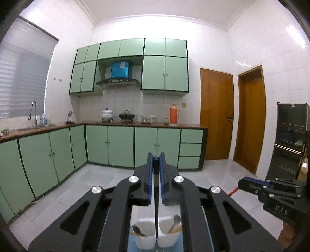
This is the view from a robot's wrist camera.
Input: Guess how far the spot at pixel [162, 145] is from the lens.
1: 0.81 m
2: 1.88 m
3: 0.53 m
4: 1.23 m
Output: 2
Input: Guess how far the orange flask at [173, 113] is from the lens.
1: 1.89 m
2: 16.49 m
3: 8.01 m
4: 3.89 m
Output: 1
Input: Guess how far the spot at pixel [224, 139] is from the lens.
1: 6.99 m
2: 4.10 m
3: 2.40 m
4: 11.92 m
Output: 3
